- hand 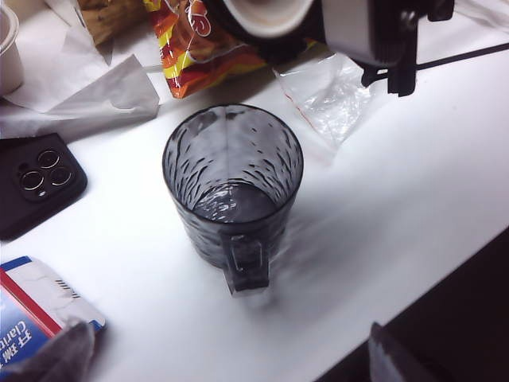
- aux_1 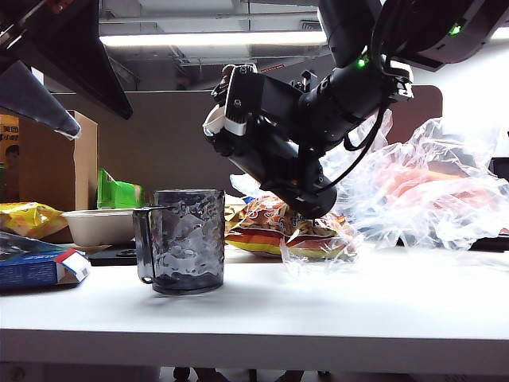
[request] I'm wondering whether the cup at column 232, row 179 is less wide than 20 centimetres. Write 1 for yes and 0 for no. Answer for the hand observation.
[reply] 1
